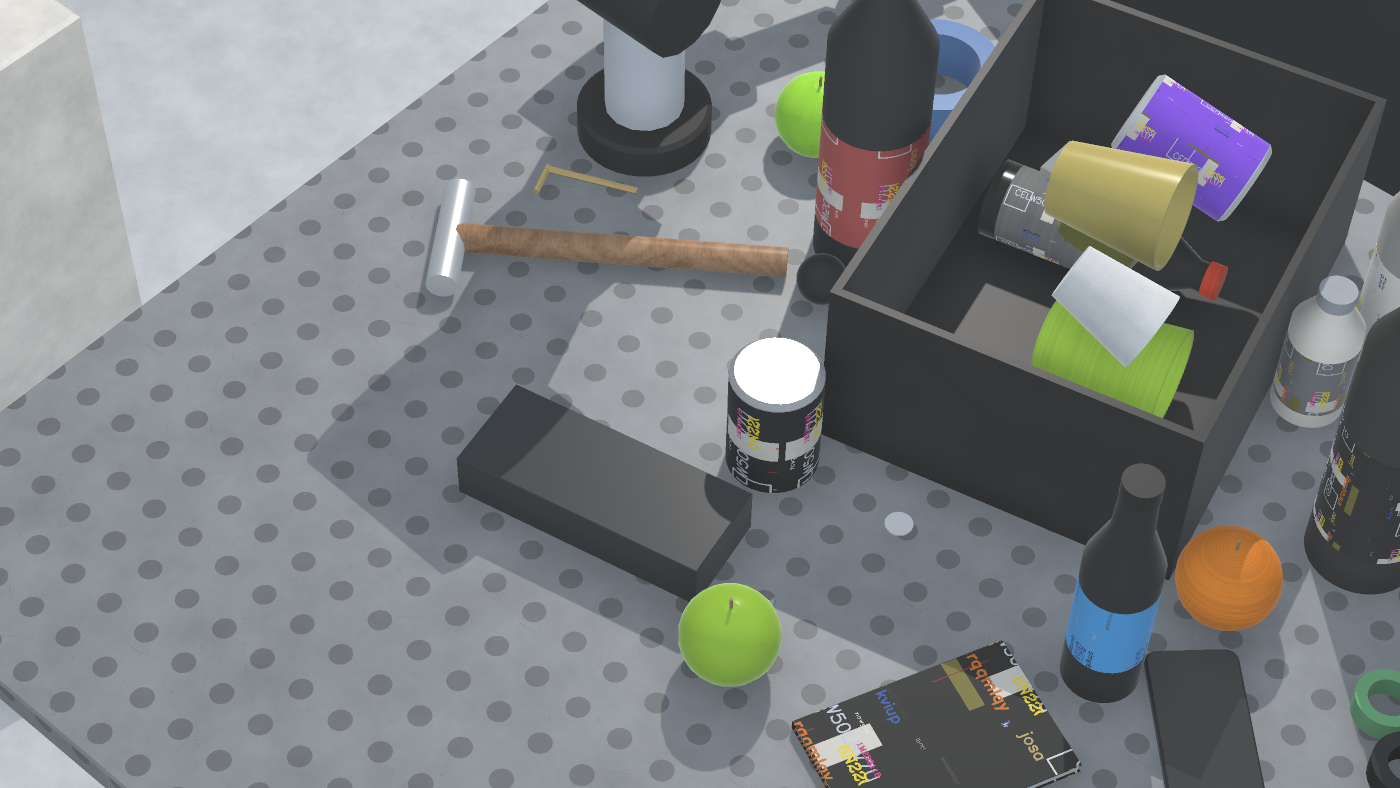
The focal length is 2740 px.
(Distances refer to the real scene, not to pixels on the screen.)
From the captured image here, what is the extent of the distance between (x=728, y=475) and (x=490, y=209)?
0.347 meters

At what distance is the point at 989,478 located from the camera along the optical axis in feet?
6.946

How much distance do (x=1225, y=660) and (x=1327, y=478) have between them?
0.156 metres

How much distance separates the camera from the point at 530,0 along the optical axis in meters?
3.720

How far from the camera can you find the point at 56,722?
2.000 metres

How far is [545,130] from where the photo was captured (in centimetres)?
239.3

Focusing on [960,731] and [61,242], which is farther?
[61,242]

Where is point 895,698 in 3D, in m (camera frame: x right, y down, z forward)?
(0.144, 0.224, 2.014)

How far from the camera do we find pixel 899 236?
7.052 ft

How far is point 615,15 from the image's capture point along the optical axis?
88.01 inches

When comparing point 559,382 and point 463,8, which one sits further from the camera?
point 463,8

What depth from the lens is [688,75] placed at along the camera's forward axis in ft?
7.840

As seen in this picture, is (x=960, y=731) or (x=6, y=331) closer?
(x=960, y=731)

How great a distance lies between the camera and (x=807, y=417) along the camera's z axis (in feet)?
6.819

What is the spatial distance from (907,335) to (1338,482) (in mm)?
337

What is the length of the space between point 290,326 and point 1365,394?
864 millimetres

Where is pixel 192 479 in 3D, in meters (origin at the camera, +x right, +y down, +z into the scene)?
(-0.397, 0.067, 2.144)
